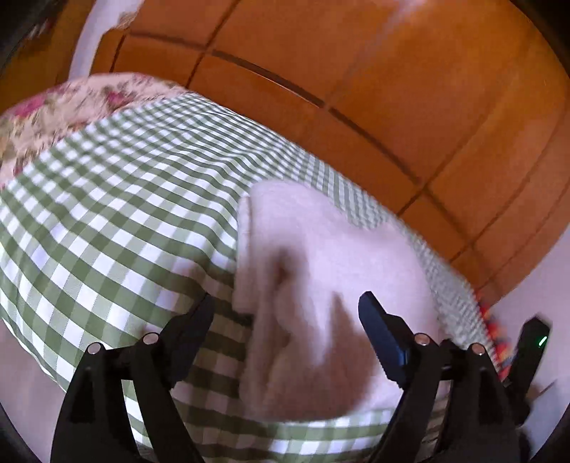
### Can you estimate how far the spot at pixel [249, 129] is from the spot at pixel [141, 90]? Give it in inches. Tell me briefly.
Looks like 10.4 inches.

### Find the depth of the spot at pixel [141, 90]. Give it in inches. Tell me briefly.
12.0 inches.

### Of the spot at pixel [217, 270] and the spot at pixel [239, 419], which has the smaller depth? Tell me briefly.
The spot at pixel [239, 419] is closer to the camera.

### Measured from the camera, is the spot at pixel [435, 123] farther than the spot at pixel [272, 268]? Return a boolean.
True

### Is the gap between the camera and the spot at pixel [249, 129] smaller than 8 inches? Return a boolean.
False

